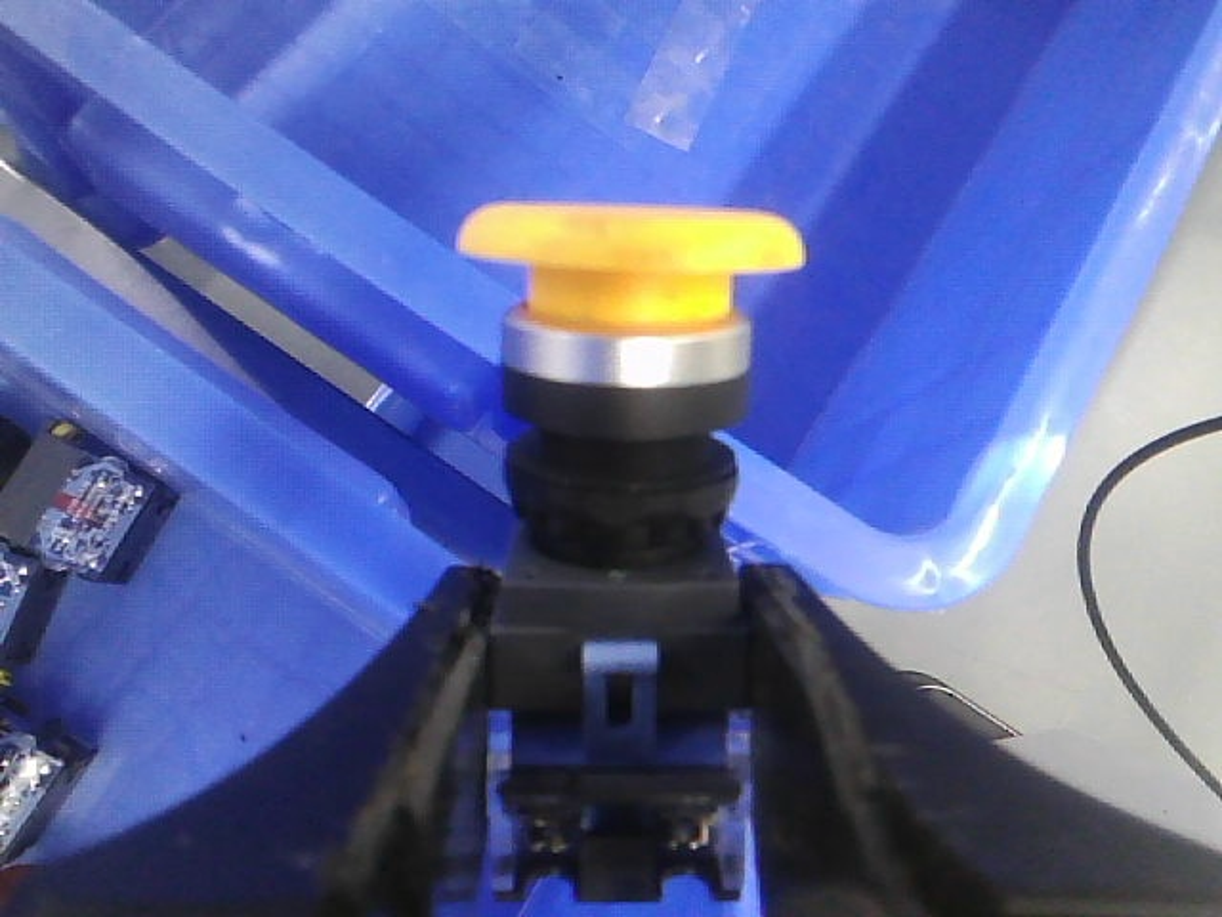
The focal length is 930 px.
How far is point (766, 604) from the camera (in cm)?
10.6
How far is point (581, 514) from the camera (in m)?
0.11
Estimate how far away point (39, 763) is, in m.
0.27
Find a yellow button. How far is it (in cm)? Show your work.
Location: (617, 266)
Opposite edges: (629, 329), (631, 207)
Apparent size = √((631 - 629)² + (329 - 207)²) = 122 px
Actual size ≈ 1.3 cm
Distance = focal length × actual size / apparent size = 930 × 1.3 / 122 = 9.9 cm
